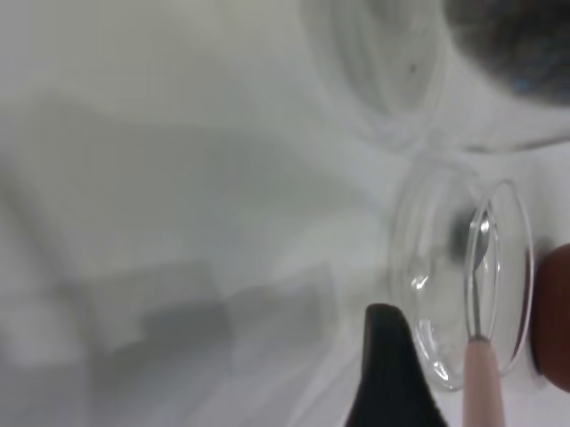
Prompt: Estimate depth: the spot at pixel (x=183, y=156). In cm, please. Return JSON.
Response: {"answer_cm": 12.4}

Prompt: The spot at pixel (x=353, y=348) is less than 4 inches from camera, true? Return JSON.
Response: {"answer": false}

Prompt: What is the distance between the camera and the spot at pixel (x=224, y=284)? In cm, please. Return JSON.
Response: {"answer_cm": 13.4}

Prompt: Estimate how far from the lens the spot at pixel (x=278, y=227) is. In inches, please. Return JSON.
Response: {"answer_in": 5.9}

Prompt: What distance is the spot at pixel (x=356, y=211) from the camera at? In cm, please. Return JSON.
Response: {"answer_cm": 18.0}

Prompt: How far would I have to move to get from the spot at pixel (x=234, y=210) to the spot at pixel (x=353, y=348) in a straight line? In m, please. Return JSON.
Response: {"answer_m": 0.070}

